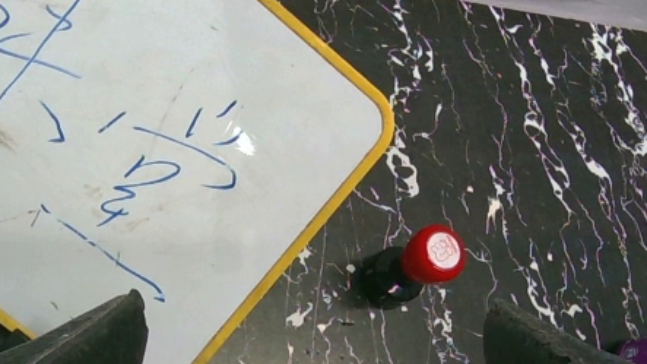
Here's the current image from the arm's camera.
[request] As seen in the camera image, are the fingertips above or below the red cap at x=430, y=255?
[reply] Below.
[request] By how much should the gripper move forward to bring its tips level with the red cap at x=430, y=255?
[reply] 13.1 centimetres.
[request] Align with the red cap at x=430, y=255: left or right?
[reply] Right.
